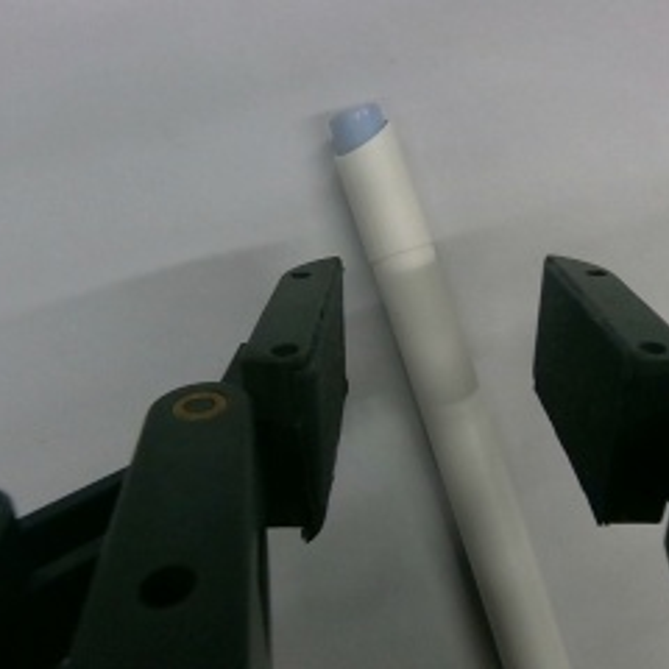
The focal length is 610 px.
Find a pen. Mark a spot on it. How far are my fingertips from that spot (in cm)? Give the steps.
Where the fingertips would meet: pixel (455, 345), depth ~ 11.2 cm
Pen: pixel (425, 347), depth ~ 11.9 cm
Ahead = object depth - fingertip depth = 11.9 - 11.2 = 0.7 cm
Right of the fingertips ~ -0.5 cm
Down from the fingertips ~ 0.0 cm
Distance = sqrt(ahead**2 + right**2 + down**2) = sqrt(0.7**2 + (-0.5)**2 + 0.0**2) = 0.9 cm
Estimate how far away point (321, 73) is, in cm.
12.4
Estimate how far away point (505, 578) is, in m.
0.121
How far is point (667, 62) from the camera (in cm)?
13.6
